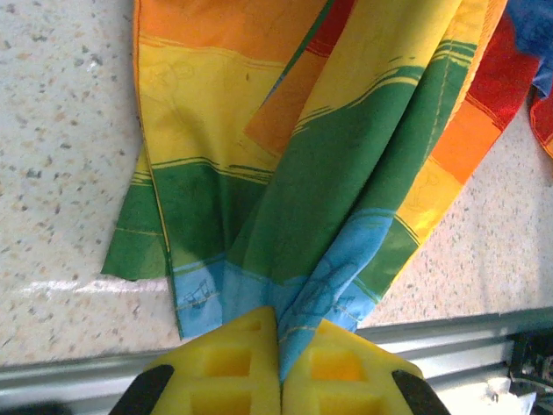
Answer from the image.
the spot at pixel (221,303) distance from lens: 19 centimetres.
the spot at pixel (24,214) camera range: 15 centimetres.
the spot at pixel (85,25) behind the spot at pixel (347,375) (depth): 7 centimetres.
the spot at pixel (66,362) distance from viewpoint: 16 centimetres.
